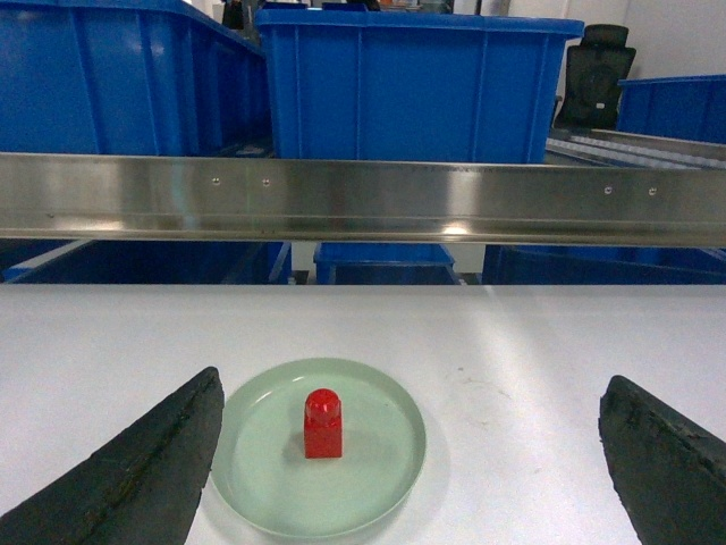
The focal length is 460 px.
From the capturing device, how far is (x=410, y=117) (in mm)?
514

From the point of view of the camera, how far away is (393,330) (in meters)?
0.55

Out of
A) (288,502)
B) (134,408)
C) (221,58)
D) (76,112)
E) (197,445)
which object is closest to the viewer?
(197,445)

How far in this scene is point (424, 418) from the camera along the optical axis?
1.394 ft

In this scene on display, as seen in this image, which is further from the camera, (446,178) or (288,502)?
(446,178)

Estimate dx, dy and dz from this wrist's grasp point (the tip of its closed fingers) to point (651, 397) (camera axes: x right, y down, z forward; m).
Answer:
(0.047, 0.000, -0.012)

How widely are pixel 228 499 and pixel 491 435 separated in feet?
0.76

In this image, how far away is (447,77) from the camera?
19.60 inches

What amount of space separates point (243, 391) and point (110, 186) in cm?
29.2

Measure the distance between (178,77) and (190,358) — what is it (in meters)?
0.31

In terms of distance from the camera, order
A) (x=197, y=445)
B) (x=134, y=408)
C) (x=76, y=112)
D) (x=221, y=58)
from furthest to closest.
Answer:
(x=221, y=58)
(x=76, y=112)
(x=134, y=408)
(x=197, y=445)

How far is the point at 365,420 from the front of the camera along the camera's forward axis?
417 millimetres

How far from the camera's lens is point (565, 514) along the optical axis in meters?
0.34

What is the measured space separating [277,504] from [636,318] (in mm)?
506

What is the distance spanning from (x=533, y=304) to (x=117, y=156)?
1.781ft

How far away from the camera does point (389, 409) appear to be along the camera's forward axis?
42.8cm

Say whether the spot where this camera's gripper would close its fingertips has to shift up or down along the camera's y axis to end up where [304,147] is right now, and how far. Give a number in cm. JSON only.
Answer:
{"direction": "up", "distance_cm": 17.8}

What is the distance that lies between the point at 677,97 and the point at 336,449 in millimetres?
1390

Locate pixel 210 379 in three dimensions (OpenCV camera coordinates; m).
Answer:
(-0.033, 0.020, 0.092)

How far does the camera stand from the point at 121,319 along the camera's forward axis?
0.54 meters

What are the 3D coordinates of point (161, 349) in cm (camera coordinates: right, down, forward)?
(-23.4, 7.6, 50.0)

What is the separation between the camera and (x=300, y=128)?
507 millimetres

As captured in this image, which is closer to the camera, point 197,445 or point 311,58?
point 197,445

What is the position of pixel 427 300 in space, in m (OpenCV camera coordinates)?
(0.075, 0.026, 0.608)

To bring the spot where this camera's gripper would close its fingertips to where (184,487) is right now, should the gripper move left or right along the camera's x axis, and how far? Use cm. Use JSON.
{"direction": "left", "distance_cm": 4.3}

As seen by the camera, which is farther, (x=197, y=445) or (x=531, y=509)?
(x=531, y=509)

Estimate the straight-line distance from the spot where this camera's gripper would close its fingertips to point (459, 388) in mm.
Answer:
381
